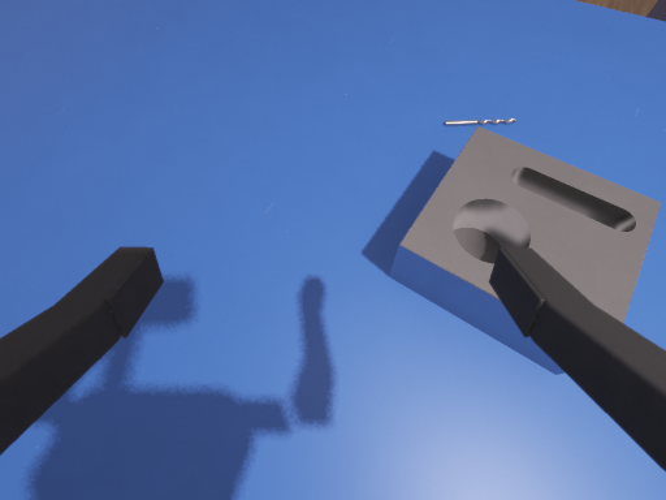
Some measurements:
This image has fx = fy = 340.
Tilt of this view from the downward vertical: 27°
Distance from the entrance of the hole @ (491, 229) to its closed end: 3.9 cm
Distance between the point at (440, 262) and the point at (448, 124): 18.7 cm
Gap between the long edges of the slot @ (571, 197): 1.9 cm
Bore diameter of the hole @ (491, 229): 4.9 cm
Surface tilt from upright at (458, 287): 0°
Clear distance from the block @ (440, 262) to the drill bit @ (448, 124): 5.7 cm
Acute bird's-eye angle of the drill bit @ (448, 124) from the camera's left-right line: 1°
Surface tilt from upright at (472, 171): 90°
